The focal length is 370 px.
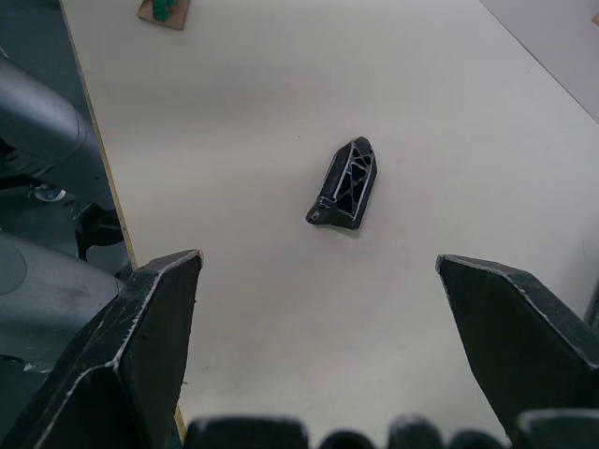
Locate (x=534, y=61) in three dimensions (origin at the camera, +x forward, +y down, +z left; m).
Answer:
(0.333, -0.150, -0.216)

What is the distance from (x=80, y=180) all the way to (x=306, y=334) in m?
0.408

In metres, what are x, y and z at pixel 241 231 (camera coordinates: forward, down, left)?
(0.182, 0.004, 0.029)

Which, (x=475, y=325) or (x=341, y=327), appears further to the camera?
(x=341, y=327)

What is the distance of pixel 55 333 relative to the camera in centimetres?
30.8

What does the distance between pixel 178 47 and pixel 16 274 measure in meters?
0.206

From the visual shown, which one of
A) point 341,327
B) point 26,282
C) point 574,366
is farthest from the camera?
point 26,282

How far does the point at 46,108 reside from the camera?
1.201 feet

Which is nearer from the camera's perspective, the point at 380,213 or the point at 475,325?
the point at 475,325

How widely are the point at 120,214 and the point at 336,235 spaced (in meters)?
0.107

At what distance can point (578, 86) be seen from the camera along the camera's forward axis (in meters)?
0.311

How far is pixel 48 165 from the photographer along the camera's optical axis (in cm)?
40.5

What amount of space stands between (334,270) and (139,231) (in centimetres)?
9.5

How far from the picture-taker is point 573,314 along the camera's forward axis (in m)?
0.065

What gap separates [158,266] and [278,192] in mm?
121

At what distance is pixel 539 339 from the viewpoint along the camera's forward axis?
6.5 centimetres

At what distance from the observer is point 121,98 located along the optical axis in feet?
0.684

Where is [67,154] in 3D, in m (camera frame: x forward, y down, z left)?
(0.407, -0.077, 0.261)

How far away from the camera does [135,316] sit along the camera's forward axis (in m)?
0.063

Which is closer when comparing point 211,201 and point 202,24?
point 211,201

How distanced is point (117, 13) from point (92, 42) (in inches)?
1.34

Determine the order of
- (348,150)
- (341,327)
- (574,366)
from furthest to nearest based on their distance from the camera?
(348,150), (341,327), (574,366)

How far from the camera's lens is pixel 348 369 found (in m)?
0.157
